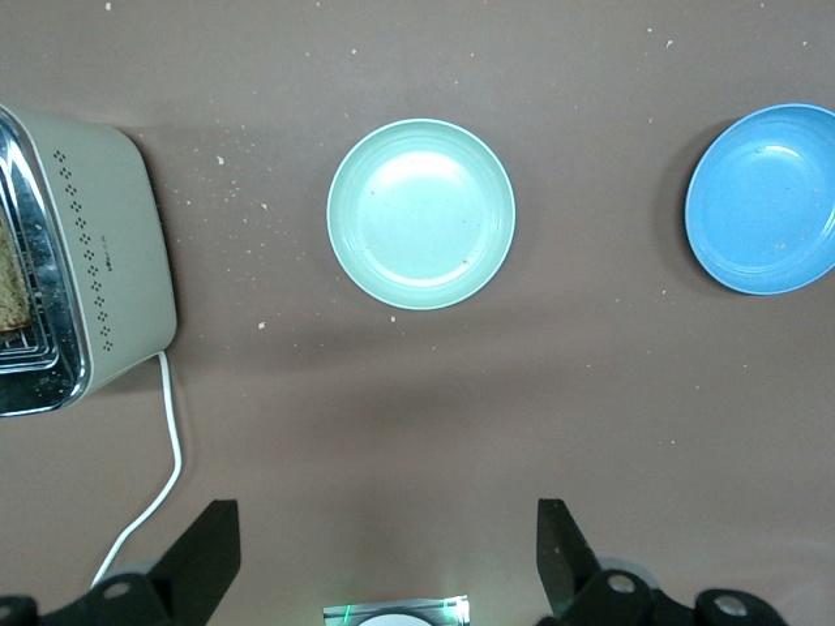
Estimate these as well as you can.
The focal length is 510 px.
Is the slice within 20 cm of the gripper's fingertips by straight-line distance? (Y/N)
N.
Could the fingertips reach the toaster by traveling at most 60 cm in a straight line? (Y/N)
Y.
